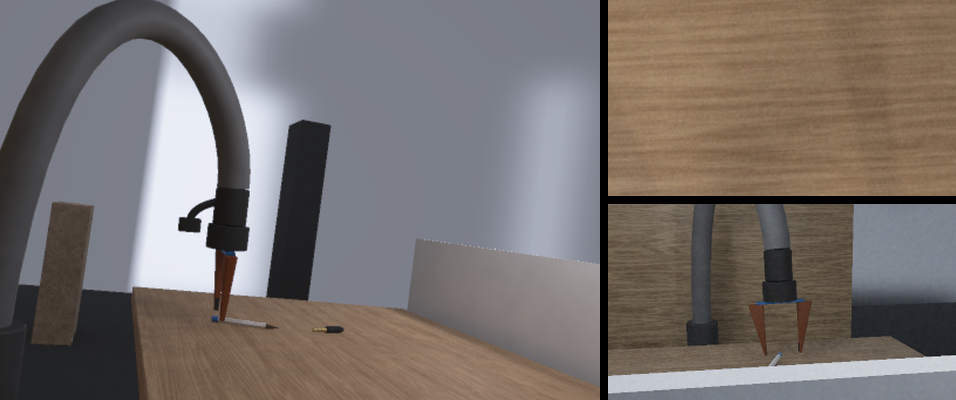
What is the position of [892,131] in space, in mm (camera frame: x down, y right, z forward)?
(11, 36, 143)

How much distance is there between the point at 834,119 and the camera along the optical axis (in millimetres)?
143

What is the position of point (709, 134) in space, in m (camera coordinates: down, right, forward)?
(0.012, -0.024, 0.143)

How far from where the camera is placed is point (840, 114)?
143 millimetres

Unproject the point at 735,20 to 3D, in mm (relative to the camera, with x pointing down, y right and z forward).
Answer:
(-25, -15, 142)

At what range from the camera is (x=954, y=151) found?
0.470ft

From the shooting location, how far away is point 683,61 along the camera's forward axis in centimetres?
14.2

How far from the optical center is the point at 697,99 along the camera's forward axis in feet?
0.467

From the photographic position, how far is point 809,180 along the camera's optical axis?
0.143m

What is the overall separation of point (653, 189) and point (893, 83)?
0.086 m

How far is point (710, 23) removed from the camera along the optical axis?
142 mm

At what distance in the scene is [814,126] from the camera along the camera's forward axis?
0.143 m

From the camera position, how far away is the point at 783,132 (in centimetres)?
14.3
